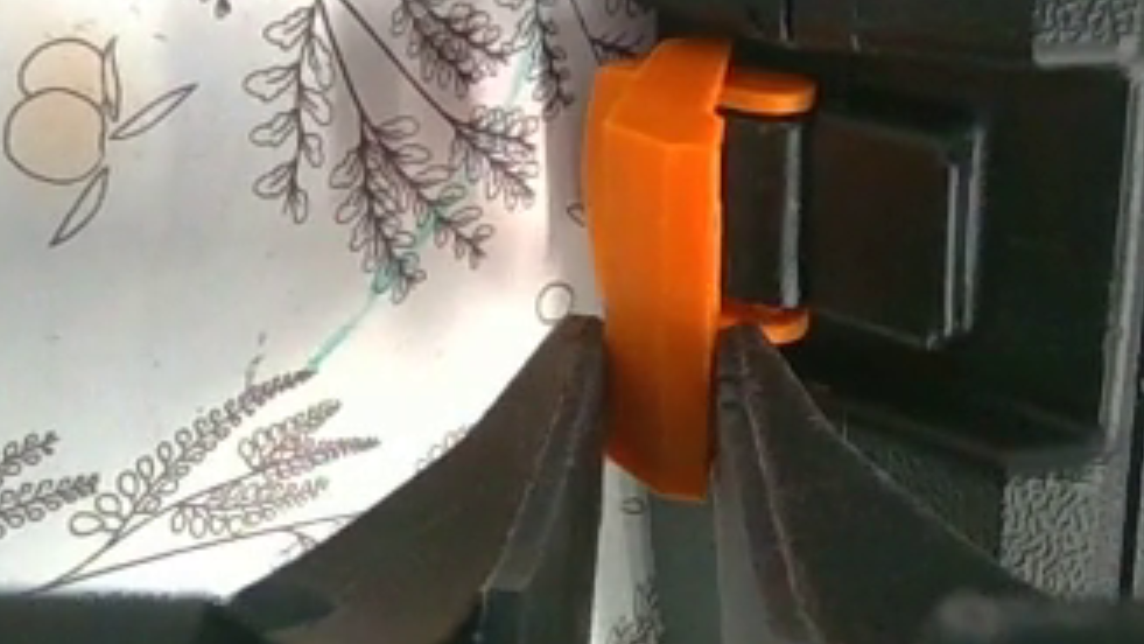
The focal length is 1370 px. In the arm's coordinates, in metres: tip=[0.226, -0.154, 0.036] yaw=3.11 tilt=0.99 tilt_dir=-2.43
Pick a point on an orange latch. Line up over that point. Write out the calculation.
Orange latch: at (652, 120)
Spot straight below the gripper: (653, 346)
Offset right in the image ≈ -0.003 m
Offset up in the image ≈ 0.026 m
Image right, in the arm's axes = (cos(yaw), sin(yaw)) = (cos(3.11), sin(3.11)) = (-1.000, 0.032)
Image up, in the arm's axes = (-sin(yaw), cos(yaw)) = (-0.032, -1.000)
Move = offset right × image right + offset up × image up = -0.003 × (-1.000, 0.032) + 0.026 × (-0.032, -1.000) = (0.002, -0.026) m
New position = tip + move = (0.226, -0.154) + (0.002, -0.026) = (0.228, -0.180) m
Length of the move = √(0.002² + (-0.026)²) = 0.026 m
Lined up before moving (within 0.02 m)? 0.026 ≥ 0.02, so no
